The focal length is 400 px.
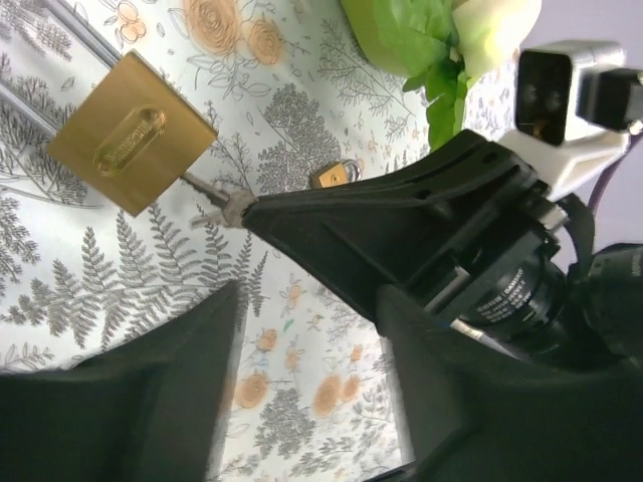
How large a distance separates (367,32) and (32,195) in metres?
0.253

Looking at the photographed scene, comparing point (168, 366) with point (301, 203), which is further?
point (301, 203)

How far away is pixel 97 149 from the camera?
15.4 centimetres

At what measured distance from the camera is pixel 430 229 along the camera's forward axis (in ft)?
0.609

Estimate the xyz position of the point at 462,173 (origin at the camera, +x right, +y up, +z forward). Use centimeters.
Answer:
(6.6, 3.2, 17.4)

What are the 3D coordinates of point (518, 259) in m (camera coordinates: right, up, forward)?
(0.090, -0.007, 0.171)

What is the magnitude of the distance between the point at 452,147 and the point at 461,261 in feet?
0.192

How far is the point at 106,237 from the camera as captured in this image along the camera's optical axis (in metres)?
0.201

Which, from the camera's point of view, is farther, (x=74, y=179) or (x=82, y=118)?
(x=74, y=179)

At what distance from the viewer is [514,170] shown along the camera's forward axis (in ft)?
0.541

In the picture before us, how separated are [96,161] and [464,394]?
6.16 inches

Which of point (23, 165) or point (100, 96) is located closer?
point (100, 96)

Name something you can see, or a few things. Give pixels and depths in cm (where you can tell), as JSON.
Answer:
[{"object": "counter", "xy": [301, 393], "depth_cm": 35.1}, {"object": "larger brass padlock", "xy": [130, 145], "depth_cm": 15.6}, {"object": "key", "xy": [201, 188]}, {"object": "small brass padlock", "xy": [332, 175], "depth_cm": 31.6}]

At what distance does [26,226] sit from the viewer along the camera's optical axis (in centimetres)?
17.3

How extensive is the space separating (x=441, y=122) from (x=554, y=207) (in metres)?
0.118

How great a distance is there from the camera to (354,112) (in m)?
0.343

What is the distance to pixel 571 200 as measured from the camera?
181 mm

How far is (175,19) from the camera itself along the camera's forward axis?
8.23 inches
